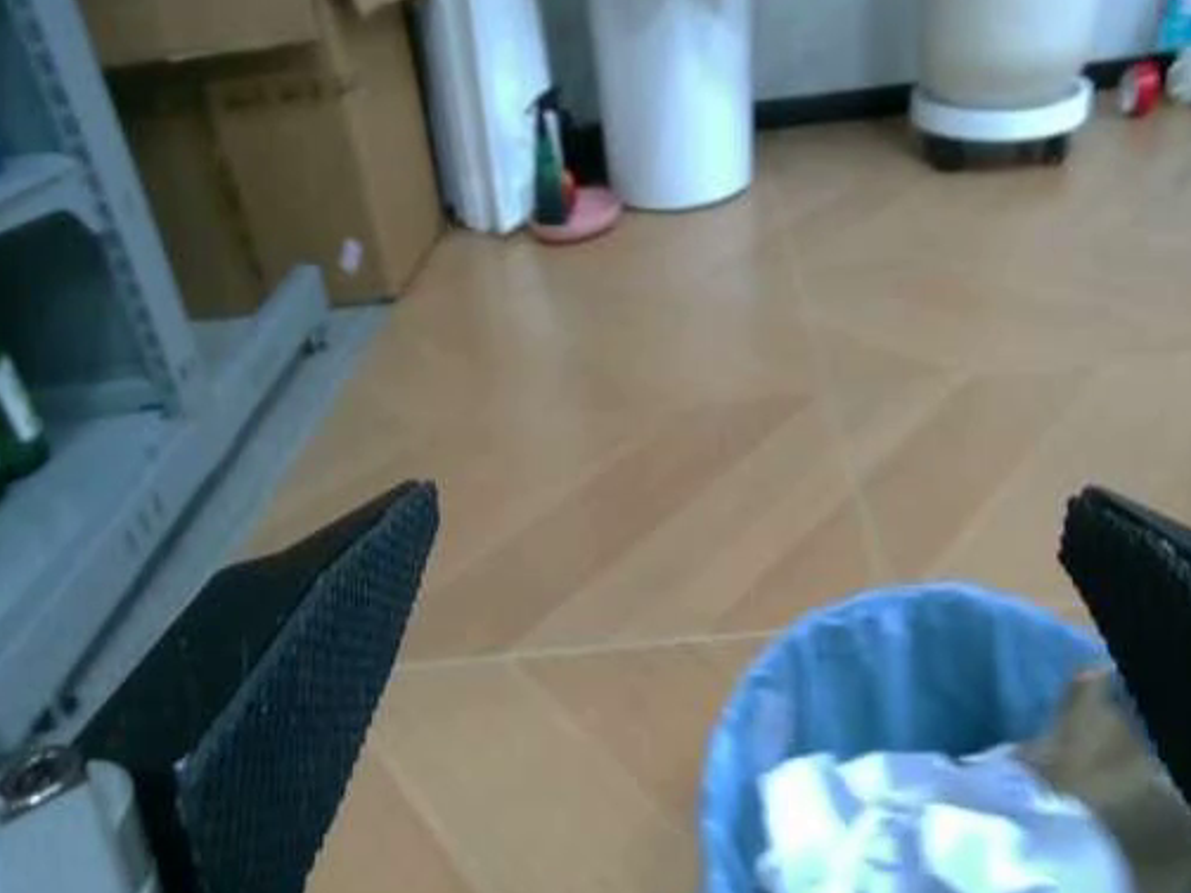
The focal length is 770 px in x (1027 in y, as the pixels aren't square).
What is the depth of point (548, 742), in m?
0.73
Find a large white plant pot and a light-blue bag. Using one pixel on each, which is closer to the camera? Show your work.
Large white plant pot: at (671, 5), depth ≈ 156.6 cm
Light-blue bag: at (948, 669), depth ≈ 43.5 cm
Comparison: 43.5 < 156.6
Closer: light-blue bag
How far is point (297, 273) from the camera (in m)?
1.39
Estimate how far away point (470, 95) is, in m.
1.64
